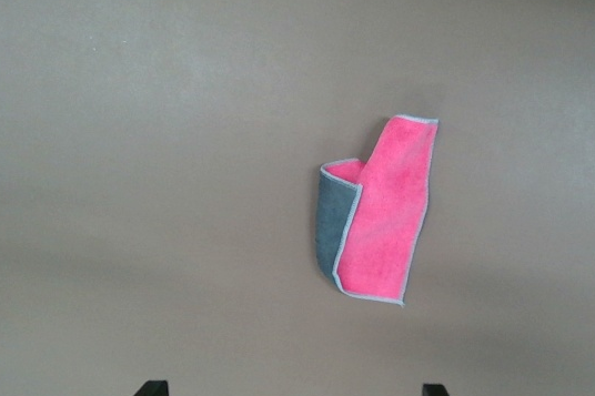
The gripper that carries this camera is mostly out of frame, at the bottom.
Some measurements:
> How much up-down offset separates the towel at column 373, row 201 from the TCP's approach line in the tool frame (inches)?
up 2.3
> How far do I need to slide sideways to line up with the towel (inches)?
right 2.7
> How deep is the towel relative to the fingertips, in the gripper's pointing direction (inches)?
14.3
